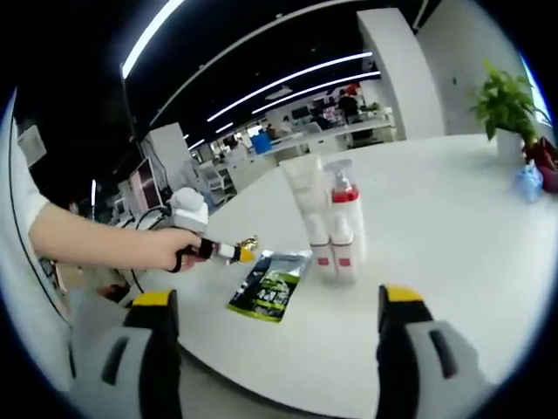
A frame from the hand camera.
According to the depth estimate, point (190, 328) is 25.4 centimeters from the camera.
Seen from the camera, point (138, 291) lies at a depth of 41.8 centimeters.
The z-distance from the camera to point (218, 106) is 466.8 centimeters.
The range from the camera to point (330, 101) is 415.7 centimeters.
